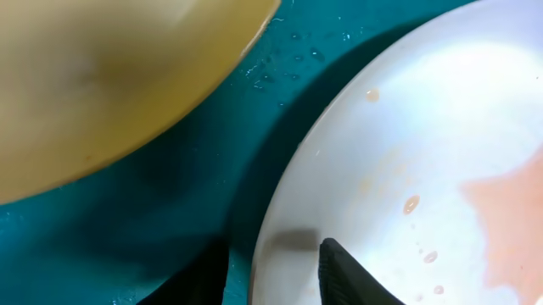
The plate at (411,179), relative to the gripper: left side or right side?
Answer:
right
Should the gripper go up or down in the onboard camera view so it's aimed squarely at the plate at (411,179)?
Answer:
up
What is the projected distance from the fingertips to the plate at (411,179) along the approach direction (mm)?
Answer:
approx. 19 mm
